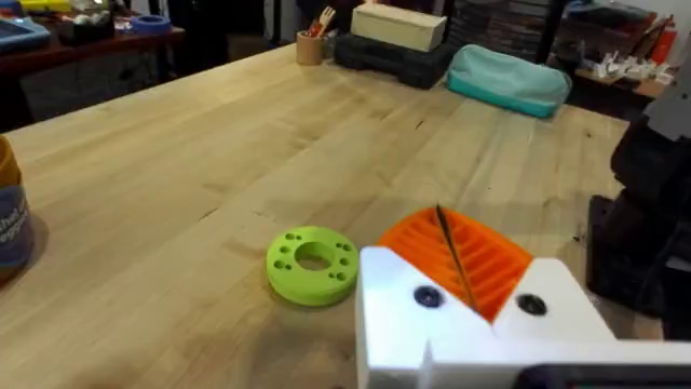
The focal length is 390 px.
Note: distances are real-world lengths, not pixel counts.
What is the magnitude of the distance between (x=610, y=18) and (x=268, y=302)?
1.63 metres

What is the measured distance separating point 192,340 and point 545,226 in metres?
0.41

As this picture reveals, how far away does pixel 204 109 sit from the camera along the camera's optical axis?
62.9 centimetres

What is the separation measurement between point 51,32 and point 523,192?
1323mm

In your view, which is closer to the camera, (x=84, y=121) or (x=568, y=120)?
(x=84, y=121)

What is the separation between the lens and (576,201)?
53.4 centimetres

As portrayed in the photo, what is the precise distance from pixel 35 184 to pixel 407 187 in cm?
43.1

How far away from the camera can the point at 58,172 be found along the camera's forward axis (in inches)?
17.90

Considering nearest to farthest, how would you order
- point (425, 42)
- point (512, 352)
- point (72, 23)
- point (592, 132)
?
point (512, 352) < point (592, 132) < point (425, 42) < point (72, 23)

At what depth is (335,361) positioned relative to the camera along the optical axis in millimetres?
304

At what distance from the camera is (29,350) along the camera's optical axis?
0.924ft

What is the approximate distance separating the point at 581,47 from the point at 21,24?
170.3 centimetres

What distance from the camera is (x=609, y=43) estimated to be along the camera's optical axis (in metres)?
1.35

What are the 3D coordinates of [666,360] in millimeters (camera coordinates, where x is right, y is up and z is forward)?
(70, -35, 85)

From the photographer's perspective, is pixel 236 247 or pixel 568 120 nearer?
pixel 236 247

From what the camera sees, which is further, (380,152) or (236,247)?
(380,152)

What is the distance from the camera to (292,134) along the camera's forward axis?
595 millimetres

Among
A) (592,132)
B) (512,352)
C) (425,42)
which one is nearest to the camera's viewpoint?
(512,352)

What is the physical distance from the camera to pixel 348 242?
38.6 centimetres

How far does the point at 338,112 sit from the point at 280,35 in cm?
208.5

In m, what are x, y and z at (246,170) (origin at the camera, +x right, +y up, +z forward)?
(-0.122, 0.036, 0.502)

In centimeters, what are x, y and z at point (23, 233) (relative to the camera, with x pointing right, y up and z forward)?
(-27.0, -3.0, 33.2)

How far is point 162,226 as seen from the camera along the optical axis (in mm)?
401
